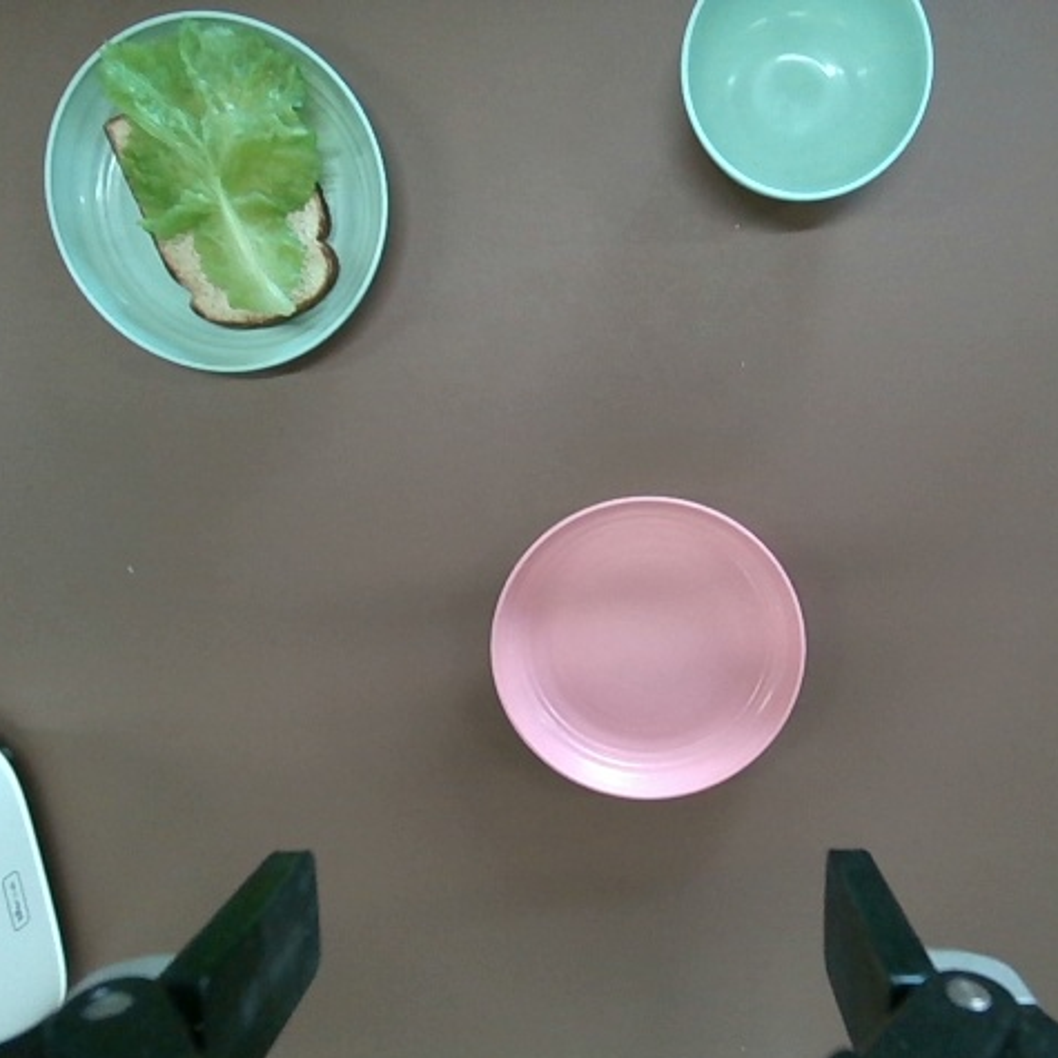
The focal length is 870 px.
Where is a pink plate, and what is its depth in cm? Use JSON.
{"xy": [649, 624], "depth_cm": 56.3}
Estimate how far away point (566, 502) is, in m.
0.55
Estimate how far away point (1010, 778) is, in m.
0.58
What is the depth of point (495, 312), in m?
0.53
